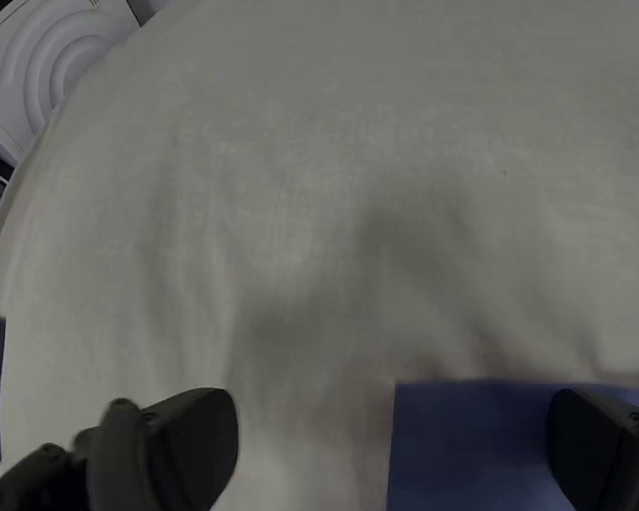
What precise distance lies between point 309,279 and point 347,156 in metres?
0.066

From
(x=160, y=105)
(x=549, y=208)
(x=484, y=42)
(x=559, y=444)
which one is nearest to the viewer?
(x=559, y=444)

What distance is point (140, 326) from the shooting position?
5.97 inches

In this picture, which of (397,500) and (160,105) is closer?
(397,500)

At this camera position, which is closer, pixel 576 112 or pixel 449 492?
pixel 449 492

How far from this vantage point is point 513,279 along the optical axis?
9.8 centimetres

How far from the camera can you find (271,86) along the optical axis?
0.684ft

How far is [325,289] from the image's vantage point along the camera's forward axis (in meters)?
0.123

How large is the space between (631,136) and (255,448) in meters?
0.234

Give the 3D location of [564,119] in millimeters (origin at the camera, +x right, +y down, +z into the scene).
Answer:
(124, -72, 117)

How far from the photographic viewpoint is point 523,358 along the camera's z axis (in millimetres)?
86

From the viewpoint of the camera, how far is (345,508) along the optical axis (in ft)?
0.283

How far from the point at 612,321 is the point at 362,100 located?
0.170m

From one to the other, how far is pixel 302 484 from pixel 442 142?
15.9cm

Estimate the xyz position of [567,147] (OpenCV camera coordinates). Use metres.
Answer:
(0.117, -0.053, 0.110)

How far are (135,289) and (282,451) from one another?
12.2 cm

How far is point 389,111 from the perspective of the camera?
0.157 metres

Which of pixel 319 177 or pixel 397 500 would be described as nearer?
pixel 397 500

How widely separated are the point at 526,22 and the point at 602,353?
256 mm

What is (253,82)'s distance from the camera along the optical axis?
8.73 inches

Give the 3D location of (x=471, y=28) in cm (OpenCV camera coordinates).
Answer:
(10.7, -17.6, 17.7)

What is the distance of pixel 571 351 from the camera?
0.080 m

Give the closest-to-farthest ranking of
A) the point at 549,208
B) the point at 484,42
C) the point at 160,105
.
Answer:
1. the point at 549,208
2. the point at 484,42
3. the point at 160,105
